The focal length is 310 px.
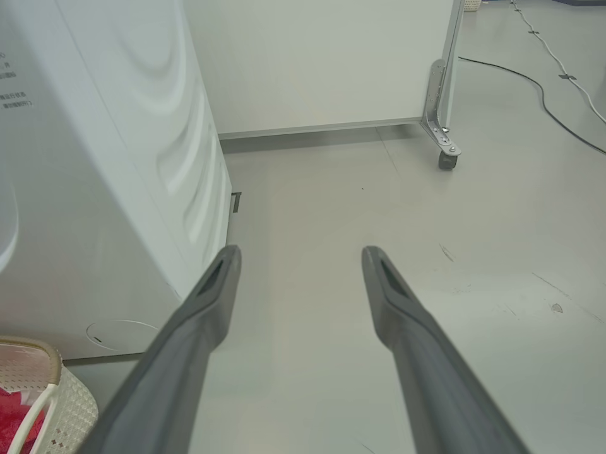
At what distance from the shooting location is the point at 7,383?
43.7 centimetres

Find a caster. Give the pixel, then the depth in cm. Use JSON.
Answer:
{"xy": [446, 157], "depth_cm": 84.0}

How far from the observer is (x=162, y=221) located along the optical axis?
367mm

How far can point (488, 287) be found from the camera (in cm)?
59.0

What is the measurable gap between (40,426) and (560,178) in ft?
3.812

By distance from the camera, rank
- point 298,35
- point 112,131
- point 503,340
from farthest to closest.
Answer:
point 298,35, point 503,340, point 112,131

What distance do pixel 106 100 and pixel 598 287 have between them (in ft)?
2.700

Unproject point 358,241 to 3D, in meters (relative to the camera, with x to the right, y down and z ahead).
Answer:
(0.119, 0.030, 0.692)

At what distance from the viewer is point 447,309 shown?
21.98 inches

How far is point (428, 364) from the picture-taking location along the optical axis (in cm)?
6.7

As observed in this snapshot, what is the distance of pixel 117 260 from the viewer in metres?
0.329

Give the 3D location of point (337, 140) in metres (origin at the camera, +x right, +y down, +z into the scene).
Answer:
(0.107, -0.285, 1.034)

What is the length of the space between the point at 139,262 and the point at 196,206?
18.0 centimetres

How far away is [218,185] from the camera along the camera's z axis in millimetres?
704

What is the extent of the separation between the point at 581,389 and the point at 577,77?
57.44 inches

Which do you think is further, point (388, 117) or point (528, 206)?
point (388, 117)

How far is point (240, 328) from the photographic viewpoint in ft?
1.798

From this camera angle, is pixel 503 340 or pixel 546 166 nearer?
pixel 503 340
